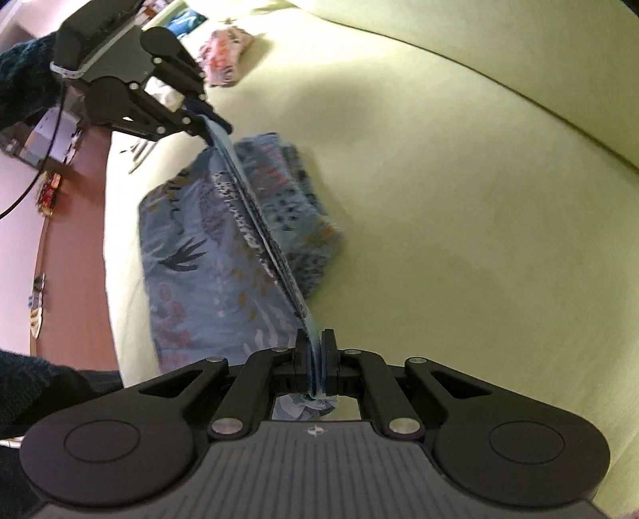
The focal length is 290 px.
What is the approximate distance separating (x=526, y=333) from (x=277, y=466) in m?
0.225

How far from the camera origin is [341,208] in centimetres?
28.2

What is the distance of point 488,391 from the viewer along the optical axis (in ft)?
0.220

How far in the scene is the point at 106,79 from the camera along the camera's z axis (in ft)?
0.596

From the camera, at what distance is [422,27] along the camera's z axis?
0.253m

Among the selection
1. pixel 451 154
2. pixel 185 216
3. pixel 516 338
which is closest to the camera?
pixel 516 338

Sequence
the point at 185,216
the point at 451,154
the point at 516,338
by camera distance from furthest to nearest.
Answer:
the point at 185,216 > the point at 451,154 > the point at 516,338

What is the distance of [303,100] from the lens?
351mm

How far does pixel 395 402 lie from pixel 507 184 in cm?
24.7

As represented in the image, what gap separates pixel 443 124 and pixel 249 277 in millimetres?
247

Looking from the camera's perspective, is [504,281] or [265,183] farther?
[265,183]

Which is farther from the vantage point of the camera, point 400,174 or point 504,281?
point 400,174

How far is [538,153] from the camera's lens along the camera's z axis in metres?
0.214

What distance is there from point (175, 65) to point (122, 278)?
13.00 inches

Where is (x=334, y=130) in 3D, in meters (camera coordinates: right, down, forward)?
(0.022, -0.163, 0.315)

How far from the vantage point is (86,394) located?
36.0 centimetres

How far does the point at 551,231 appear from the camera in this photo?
0.644 feet

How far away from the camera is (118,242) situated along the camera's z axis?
0.442 m

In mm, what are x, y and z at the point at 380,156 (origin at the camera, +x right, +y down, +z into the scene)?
(66, -118, 282)

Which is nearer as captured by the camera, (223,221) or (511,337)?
(511,337)

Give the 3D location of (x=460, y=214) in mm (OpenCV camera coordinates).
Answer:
(126, -50, 236)

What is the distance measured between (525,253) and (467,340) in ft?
0.291

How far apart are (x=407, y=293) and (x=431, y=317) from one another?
28 millimetres
